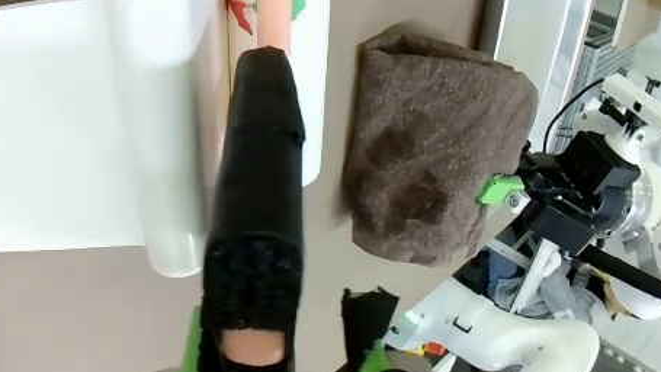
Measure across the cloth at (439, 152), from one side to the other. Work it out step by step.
Physical span ≈ 12.3 cm
Edge pixels: (350, 139), (516, 163)
Span in the image = √((516 - 350)² + (163 - 139)²) = 168 px
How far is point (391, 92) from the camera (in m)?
0.335
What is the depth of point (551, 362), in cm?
77.5
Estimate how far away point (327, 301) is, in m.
0.469
